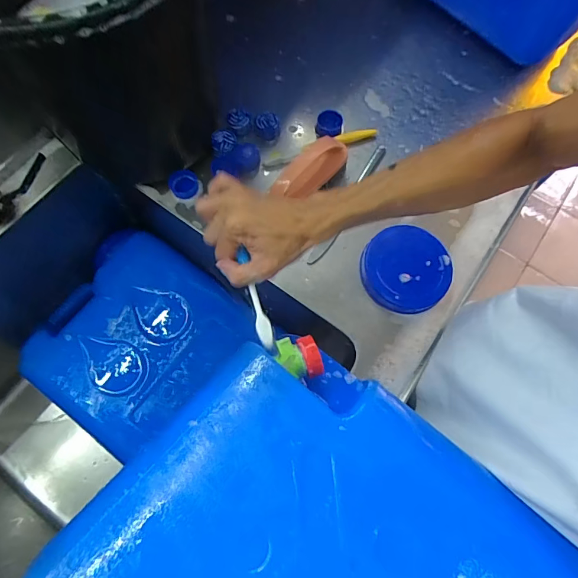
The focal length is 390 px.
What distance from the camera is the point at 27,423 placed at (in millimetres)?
755

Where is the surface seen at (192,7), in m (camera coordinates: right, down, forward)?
(-0.110, -0.322, 0.450)

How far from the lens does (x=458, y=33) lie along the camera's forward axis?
685mm

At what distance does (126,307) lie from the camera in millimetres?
653

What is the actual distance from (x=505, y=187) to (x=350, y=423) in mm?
273

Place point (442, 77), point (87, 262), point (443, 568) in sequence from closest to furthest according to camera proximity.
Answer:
1. point (443, 568)
2. point (442, 77)
3. point (87, 262)

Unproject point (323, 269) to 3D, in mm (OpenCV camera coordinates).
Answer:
(48, -27, 544)

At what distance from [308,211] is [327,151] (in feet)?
0.621

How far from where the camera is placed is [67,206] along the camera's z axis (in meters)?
0.652

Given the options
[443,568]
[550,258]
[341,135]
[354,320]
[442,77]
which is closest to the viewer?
[443,568]

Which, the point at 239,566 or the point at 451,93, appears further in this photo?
the point at 451,93

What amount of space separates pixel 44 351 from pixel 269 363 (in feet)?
1.569

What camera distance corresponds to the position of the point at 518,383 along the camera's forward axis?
13.73 inches

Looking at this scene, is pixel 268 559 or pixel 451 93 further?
pixel 451 93

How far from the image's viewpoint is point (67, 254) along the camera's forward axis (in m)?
0.700

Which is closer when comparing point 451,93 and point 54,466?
point 451,93

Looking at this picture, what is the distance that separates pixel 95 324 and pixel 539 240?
1.434 m

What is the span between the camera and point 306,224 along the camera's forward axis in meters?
0.379

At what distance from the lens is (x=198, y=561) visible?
0.283 metres

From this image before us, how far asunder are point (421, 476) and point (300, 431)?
0.329ft

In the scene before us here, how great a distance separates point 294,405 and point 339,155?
36.2 centimetres

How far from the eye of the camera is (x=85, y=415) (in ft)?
1.992

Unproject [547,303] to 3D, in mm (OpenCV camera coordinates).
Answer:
(220, 12, 334)
